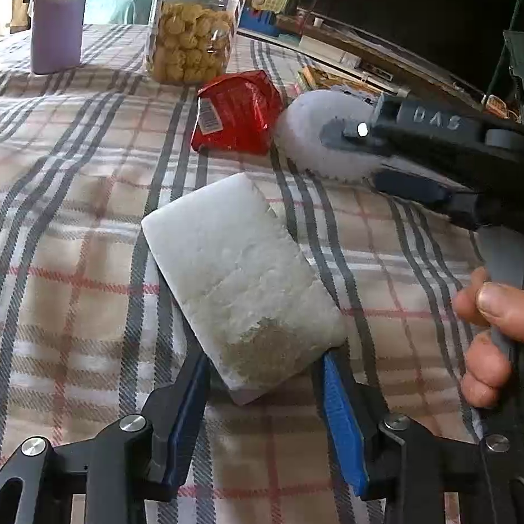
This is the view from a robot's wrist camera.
Q1. Loading items starting from the right side of the image, is the red packet at <241, 106> loaded after or before the purple bottle at <64, 31>?
1. before
2. after
A1. 1

Q2. Suppose a robot labels objects in order along a horizontal pass, and the purple bottle at <64, 31> gets a later label than the white foam block at <260, 311>. Did it start at the right or left?
1. right
2. left
A2. 1

Q3. A curtain is lowered over the photo from its top edge. Which of the white foam block at <260, 311> or the red packet at <241, 106> gets covered first?
1. the red packet
2. the white foam block
A3. 1

Q4. Leaving out the nearer of the white foam block at <260, 311> and the red packet at <241, 106> to the camera, is the red packet at <241, 106> the one left?
1. yes
2. no
A4. 1

